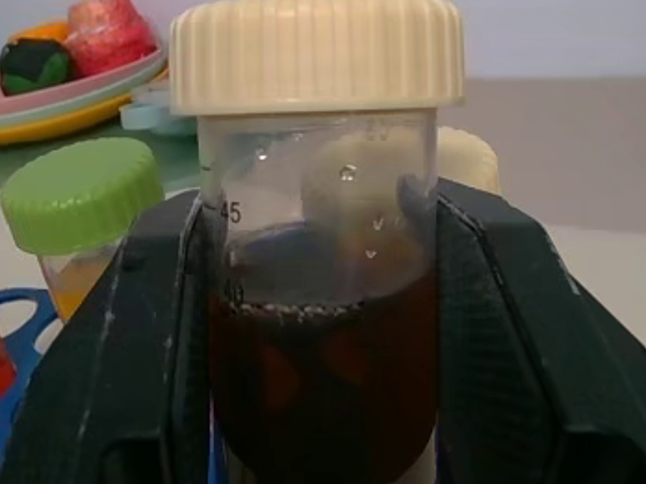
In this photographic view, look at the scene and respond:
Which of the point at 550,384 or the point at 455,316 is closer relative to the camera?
the point at 550,384

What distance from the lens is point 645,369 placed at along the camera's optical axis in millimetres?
66

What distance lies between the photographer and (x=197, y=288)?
0.079 metres

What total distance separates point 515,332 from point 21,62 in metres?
0.587

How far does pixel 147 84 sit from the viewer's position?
0.582m

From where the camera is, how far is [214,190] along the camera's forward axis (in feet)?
0.274

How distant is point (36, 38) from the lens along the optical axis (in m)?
0.591

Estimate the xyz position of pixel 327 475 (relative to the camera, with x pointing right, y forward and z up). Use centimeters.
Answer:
(0.0, 8.3, -2.5)

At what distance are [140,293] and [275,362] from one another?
17mm

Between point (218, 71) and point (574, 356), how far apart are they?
0.044 m

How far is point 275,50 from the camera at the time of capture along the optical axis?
0.243ft

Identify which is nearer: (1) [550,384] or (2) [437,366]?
(1) [550,384]

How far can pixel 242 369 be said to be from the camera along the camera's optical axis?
0.270 ft

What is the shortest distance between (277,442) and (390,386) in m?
0.014

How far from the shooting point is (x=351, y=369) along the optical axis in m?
0.080

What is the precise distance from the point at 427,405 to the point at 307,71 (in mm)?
40

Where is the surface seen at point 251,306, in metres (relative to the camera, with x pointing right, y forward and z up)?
(-0.008, 0.080, -0.007)

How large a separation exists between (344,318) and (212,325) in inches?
0.64

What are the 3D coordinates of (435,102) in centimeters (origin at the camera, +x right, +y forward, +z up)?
(1.2, 7.9, 1.5)

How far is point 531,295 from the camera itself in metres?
0.071
